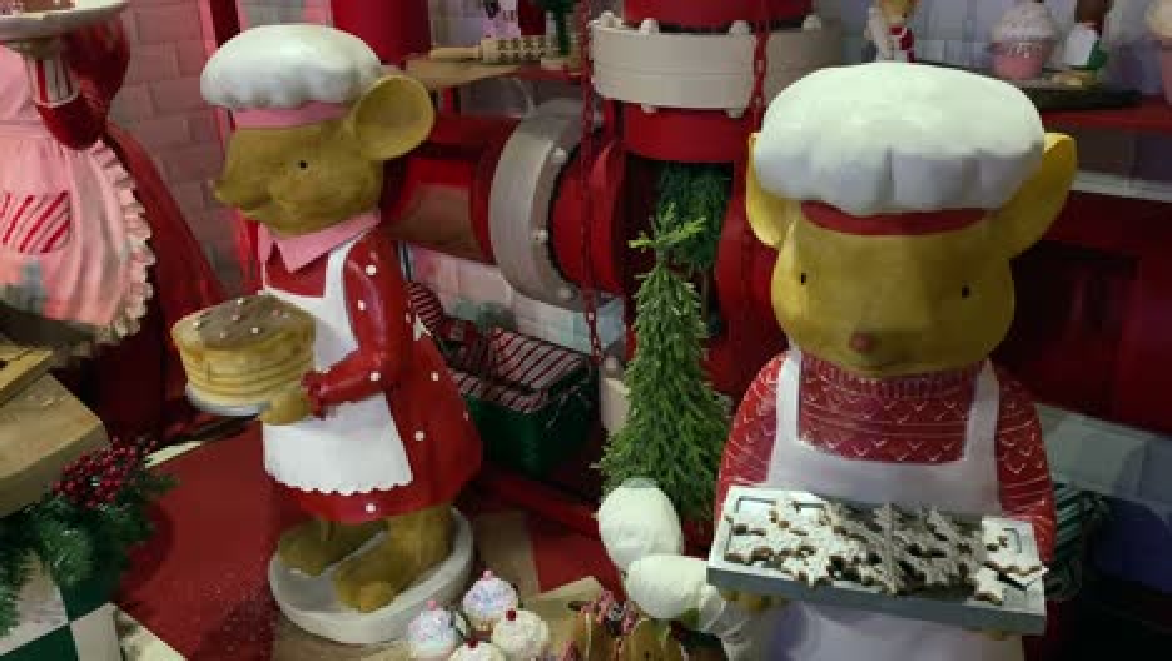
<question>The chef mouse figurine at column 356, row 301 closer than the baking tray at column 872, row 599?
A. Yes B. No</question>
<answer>B.</answer>
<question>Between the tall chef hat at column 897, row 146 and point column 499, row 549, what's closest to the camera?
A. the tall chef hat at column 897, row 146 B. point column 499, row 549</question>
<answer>A.</answer>
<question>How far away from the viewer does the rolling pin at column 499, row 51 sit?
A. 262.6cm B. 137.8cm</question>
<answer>A.</answer>
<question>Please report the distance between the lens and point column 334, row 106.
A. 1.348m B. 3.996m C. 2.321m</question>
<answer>C.</answer>
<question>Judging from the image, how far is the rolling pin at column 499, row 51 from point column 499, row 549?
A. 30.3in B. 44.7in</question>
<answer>A.</answer>
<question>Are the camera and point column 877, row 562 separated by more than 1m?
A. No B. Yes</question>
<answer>B.</answer>
